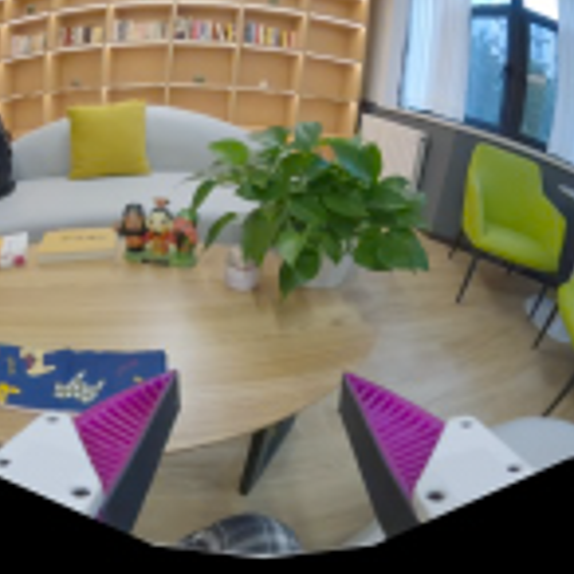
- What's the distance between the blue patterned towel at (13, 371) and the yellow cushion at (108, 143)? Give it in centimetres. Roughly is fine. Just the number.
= 131
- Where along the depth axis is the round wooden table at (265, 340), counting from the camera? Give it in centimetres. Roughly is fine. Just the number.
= 60
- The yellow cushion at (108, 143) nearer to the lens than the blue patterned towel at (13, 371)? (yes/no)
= No.
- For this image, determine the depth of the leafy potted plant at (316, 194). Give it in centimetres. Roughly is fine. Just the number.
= 55
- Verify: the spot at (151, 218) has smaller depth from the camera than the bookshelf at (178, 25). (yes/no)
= Yes.
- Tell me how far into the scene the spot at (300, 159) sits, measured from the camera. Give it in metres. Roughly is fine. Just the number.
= 0.60
